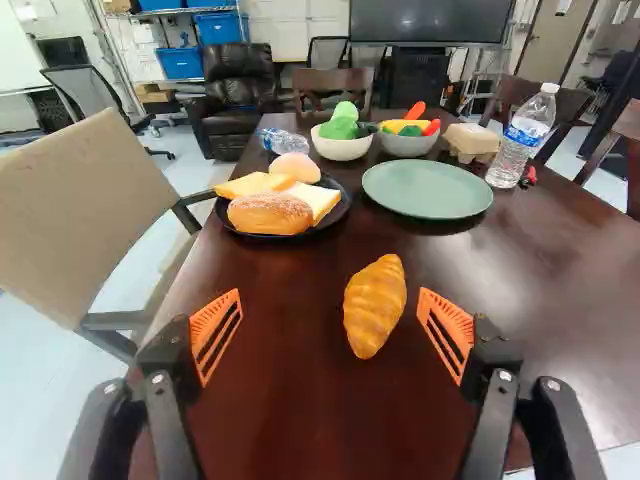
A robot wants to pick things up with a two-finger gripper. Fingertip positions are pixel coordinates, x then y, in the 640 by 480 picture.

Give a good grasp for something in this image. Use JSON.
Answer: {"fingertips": [[335, 297], [414, 307]]}

